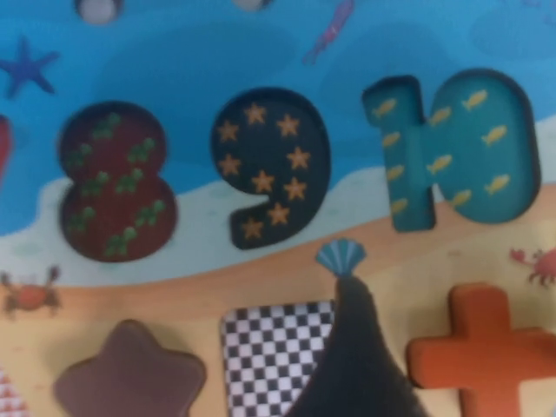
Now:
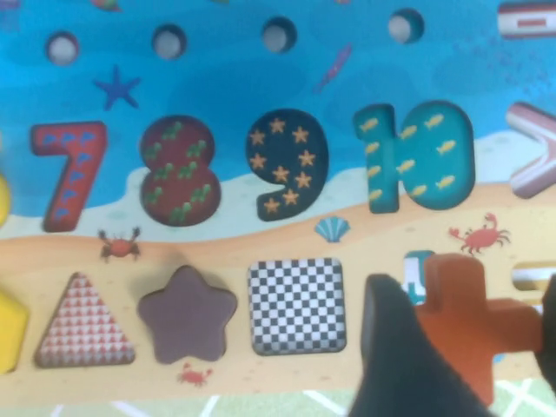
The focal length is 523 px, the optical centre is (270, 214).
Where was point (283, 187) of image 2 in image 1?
[267, 199]
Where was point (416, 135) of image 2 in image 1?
[451, 119]
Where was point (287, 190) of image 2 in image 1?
[273, 204]
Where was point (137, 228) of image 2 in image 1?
[56, 268]
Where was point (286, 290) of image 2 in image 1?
[277, 350]
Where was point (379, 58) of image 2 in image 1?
[394, 15]
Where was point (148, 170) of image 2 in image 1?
[70, 183]
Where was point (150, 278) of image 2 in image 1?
[76, 341]
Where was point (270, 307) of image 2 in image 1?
[256, 377]
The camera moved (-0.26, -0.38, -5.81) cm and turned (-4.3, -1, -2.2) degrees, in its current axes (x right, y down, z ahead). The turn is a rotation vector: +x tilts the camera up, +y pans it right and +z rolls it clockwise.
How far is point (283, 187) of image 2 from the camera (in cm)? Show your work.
In image 1: (267, 199)
Lens distortion: small
Corrected for the turn = (267, 199) rotated by (4.3, 1, 2.2) degrees = (277, 160)
Parallax in y = 160 − 187 = -27 px
Pixels from centre = 160 − 214 = -54 px
Depth = (focal length × move down − pixels from centre × move ahead) ÷ parallax = (523 × (-0.38) − (-54) × (-5.81)) ÷ (-27) = (-198.74 − 313.74) ÷ (-27) = -512.48 ÷ (-27) = 19.0 cm
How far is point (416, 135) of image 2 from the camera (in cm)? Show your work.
In image 1: (451, 119)
Lens distortion: small
Corrected for the turn = (451, 119) rotated by (4.3, 1, 2.2) degrees = (469, 84)
Parallax in x = 469 − 416 = 53 px
Pixels from centre = 469 − 270 = 199 px
Depth = (focal length × move right − pixels from centre × move ahead) ÷ parallax = (523 × (-0.26) − 199 × (-5.81)) ÷ 53 = (-135.98 − (-1156.19)) ÷ 53 = 1020.21 ÷ 53 = 19.2 cm
